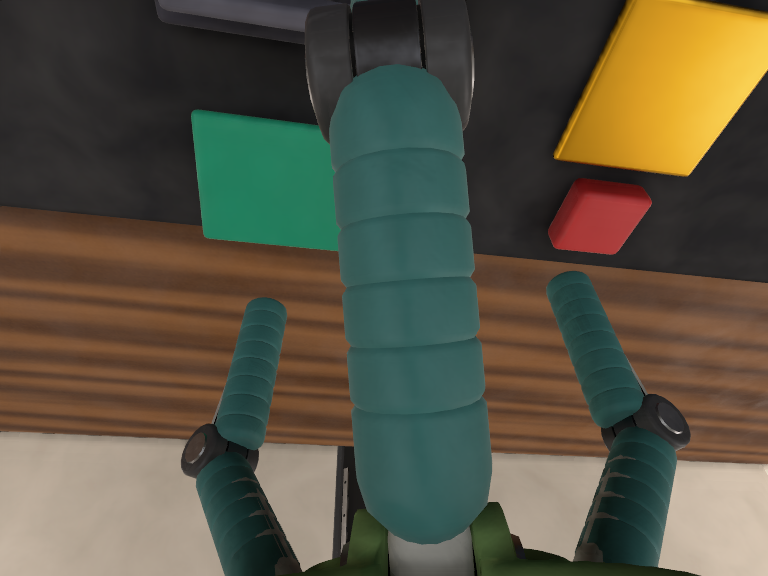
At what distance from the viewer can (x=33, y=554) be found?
5.940 feet

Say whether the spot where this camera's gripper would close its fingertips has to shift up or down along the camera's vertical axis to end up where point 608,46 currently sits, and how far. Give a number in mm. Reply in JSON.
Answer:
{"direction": "up", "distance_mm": 89}

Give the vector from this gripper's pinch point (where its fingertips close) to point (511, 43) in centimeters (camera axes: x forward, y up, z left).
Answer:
(7.2, 9.2, -5.0)

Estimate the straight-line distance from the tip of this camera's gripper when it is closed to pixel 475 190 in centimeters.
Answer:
14.2

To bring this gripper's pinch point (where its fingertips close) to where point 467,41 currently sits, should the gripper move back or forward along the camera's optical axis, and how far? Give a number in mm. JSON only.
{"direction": "back", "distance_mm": 89}

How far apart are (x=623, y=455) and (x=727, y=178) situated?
23.0 centimetres

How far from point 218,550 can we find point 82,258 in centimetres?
28.9

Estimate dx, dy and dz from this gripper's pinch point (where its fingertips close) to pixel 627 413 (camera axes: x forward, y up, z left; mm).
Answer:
(-17, -49, -54)

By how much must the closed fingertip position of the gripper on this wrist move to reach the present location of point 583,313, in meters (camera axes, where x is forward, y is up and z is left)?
(0.001, -0.025, -0.051)

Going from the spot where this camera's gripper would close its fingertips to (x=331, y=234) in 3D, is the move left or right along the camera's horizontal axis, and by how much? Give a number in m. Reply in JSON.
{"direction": "left", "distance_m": 0.034}

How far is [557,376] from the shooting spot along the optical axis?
446 mm

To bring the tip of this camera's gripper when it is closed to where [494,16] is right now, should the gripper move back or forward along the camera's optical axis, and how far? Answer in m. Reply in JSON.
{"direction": "forward", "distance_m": 0.063}

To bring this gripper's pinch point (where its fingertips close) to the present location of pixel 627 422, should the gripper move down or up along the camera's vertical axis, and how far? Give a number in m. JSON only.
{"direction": "down", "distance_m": 0.051}

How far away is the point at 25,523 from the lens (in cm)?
187.6

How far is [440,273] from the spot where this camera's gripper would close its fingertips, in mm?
92

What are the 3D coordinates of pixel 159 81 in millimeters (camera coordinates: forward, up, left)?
(212, 96, 104)

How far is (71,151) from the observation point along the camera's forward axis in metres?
0.237

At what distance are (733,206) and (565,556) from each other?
2.333 metres

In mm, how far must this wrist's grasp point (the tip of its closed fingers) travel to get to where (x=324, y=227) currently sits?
109

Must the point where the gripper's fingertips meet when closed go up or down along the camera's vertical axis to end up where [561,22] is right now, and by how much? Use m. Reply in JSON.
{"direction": "up", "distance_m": 0.098}
